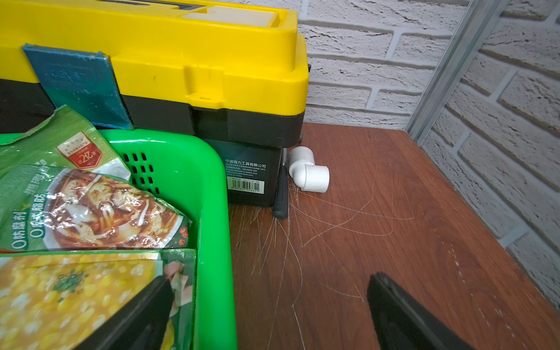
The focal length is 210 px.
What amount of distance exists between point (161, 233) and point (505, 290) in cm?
33.4

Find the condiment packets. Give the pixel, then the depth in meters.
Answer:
(82, 208), 0.155 meters

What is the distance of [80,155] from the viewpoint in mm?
161

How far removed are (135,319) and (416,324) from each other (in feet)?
0.316

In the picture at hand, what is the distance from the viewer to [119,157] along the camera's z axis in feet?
0.563

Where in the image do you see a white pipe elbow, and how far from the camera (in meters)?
(307, 169), 0.277 meters

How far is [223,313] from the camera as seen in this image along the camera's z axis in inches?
3.43

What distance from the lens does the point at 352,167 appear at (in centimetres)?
33.6

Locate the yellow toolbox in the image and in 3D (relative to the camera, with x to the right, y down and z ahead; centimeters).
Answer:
(165, 61), at (-7.9, -7.3, 13.8)

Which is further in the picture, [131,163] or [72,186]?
[131,163]

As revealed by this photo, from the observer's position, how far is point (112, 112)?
0.536 feet

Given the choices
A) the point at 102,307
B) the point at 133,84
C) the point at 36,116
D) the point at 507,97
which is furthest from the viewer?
the point at 507,97

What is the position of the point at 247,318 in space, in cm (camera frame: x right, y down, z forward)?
(-2.8, 11.3, 17.7)

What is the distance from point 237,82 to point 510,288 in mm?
323

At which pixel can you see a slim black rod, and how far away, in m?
(282,192), 0.266 m

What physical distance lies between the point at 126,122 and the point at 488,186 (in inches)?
19.30

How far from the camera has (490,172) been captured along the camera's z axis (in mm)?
335

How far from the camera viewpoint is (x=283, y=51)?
0.136m

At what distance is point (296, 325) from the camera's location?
0.583 ft

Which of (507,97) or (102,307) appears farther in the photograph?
(507,97)

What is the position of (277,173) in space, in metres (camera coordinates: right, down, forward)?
(-0.004, -0.002, 0.216)
